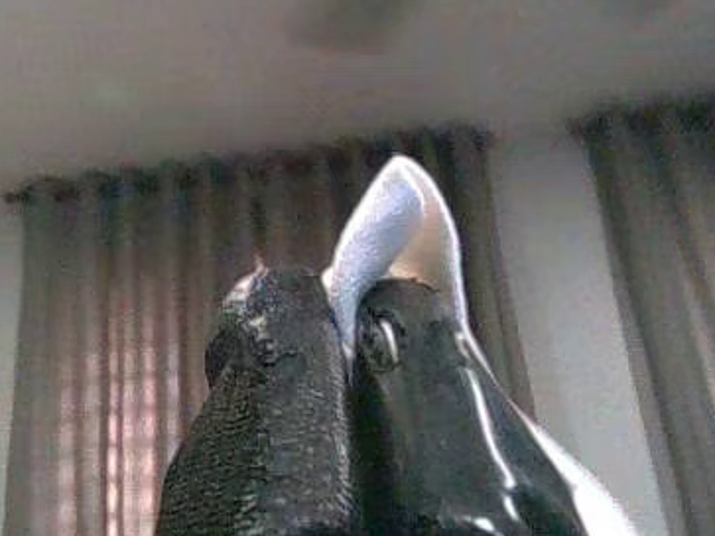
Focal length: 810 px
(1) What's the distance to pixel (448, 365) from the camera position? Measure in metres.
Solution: 0.072 metres.
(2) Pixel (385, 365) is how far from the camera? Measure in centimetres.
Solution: 7.4 centimetres.
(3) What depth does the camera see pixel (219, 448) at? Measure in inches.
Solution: 2.5 inches.
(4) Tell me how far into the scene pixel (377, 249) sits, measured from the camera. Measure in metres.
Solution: 0.089 metres.
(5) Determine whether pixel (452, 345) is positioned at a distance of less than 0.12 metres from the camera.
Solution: Yes.
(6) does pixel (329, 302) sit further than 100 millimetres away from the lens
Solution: No.
